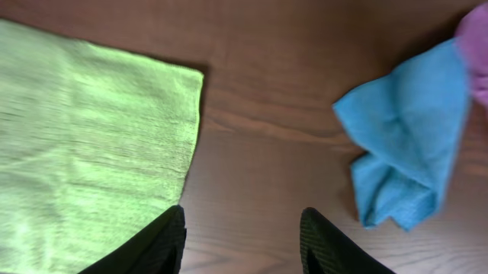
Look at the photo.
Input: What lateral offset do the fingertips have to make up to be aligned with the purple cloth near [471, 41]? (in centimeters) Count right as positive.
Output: +30
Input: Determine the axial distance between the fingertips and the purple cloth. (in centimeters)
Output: 28
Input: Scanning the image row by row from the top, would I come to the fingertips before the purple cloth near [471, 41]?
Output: no
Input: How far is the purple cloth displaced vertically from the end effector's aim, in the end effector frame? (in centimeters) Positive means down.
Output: -5
